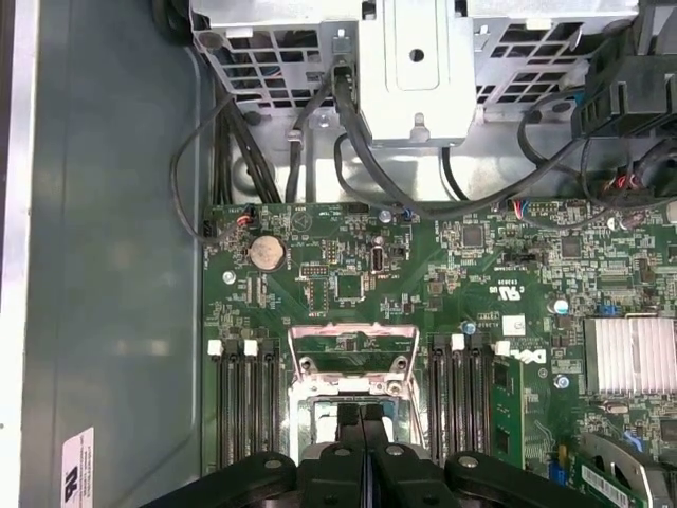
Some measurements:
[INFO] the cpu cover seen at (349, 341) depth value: 9.8 inches.
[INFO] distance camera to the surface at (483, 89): 9.6 inches.
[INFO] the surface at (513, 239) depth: 9.8 inches.
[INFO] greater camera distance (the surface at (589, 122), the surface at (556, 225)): The surface at (556, 225).
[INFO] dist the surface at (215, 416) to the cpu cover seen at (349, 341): 3.6 inches.
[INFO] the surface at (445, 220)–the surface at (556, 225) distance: 2.6 inches.
